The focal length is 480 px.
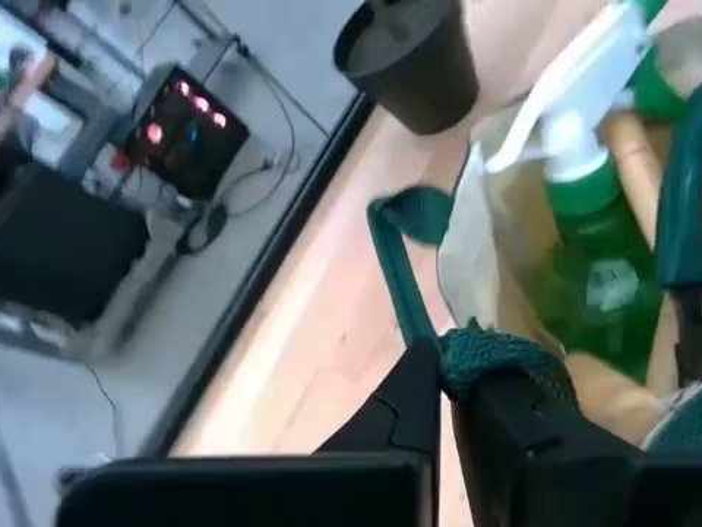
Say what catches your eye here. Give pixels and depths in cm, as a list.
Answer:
- green spray bottle (587, 256): 18.2 cm
- wooden handle (636, 147): 17.5 cm
- green strap handle (489, 352): 8.7 cm

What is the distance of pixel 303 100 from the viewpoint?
2.42 meters

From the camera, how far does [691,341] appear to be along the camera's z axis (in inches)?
5.61

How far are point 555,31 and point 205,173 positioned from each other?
233.0 centimetres

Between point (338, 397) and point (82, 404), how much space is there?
2.15 m

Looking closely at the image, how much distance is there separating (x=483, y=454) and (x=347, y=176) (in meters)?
0.44

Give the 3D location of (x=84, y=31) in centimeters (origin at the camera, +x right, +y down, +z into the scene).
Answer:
(-159.8, -139.6, 299.7)

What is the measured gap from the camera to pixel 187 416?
44.5 centimetres

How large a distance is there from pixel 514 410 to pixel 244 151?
256.9 cm

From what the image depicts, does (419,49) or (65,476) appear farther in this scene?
(65,476)

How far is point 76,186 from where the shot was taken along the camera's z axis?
2153 mm

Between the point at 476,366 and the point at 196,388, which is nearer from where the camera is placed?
the point at 476,366

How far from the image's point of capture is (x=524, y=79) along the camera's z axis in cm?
41.4

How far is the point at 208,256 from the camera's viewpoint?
2.19 metres

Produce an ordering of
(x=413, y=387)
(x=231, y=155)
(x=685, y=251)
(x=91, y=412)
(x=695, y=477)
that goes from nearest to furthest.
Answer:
(x=695, y=477) < (x=413, y=387) < (x=685, y=251) < (x=91, y=412) < (x=231, y=155)

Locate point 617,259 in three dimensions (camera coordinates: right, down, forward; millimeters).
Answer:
(105, -1, 177)

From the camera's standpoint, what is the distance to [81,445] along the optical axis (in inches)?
78.03

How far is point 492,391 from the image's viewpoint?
73 millimetres
